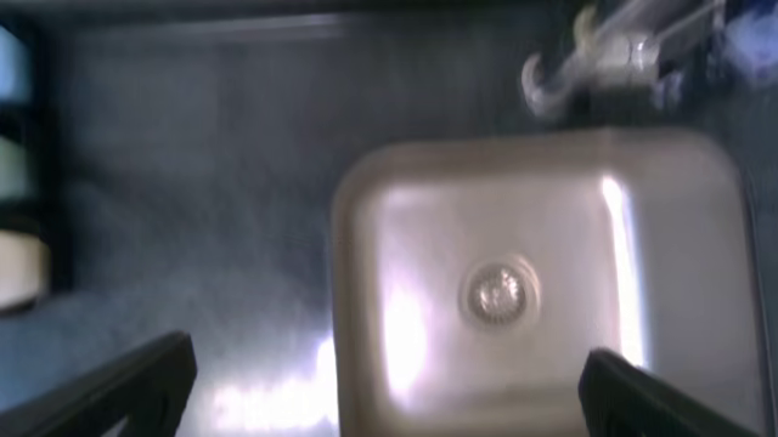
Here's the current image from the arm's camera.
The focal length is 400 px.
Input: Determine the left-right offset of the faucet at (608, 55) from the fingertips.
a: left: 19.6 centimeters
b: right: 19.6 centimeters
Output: b
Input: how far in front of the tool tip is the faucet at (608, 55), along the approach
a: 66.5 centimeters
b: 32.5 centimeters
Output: b
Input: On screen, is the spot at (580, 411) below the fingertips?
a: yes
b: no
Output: a
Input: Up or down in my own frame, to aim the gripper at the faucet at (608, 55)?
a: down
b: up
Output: b
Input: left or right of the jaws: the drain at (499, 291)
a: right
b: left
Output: a
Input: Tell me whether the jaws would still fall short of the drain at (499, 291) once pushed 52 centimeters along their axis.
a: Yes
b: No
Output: b
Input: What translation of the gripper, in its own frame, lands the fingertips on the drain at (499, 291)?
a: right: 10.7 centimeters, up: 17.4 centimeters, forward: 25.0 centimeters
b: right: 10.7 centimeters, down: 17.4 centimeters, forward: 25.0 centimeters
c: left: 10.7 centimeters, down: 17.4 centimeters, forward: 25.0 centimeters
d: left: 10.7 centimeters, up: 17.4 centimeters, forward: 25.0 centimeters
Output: b
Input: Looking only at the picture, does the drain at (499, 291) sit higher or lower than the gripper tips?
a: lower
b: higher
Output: b
